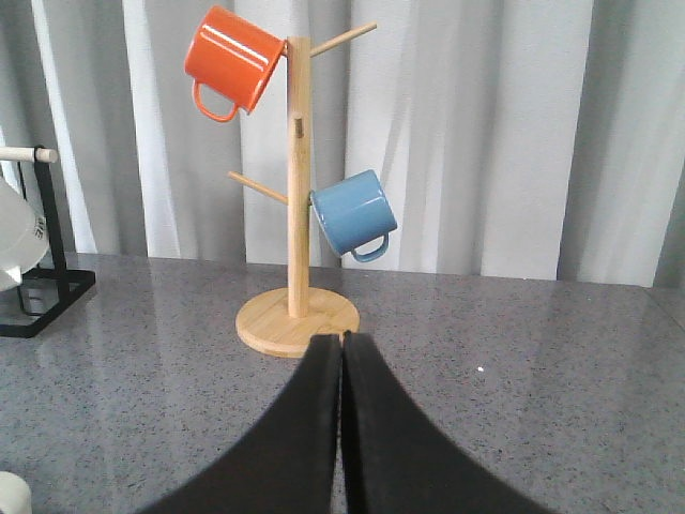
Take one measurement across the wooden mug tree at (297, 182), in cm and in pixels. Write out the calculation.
Physical size ≈ 29.0 cm
Opposite edges: (288, 355), (306, 38)
Size in the image = √((306 - 288)² + (355 - 38)²) = 318 px
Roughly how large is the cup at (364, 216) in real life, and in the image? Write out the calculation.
Physical size ≈ 6.7 cm
Opposite edges: (325, 233), (389, 207)
Size in the image = √((389 - 325)² + (233 - 207)²) = 69 px
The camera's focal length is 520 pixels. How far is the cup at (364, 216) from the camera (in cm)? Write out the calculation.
Distance = focal length · physical size / size in the image = 520 · 6.7 / 69 = 50.5 cm
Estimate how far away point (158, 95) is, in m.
0.617
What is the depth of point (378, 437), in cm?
7.5
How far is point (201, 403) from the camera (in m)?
0.444
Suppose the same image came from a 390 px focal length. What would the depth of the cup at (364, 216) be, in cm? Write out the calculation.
Distance = focal length · physical size / size in the image = 390 · 6.7 / 69 = 37.9 cm
